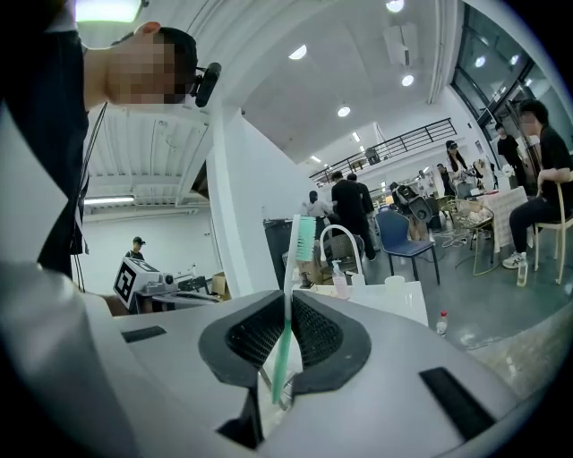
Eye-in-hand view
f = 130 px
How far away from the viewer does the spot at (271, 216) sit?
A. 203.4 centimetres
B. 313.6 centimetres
A.

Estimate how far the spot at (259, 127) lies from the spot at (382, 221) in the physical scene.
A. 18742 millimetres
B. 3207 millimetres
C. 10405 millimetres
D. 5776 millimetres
D.

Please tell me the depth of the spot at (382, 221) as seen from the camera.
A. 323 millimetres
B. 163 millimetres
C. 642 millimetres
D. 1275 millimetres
D.

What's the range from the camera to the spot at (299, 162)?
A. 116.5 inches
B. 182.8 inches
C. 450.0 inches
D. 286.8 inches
D.

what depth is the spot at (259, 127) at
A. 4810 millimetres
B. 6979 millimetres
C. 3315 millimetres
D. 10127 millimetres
A.

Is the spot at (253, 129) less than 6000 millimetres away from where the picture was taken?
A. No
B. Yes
B.

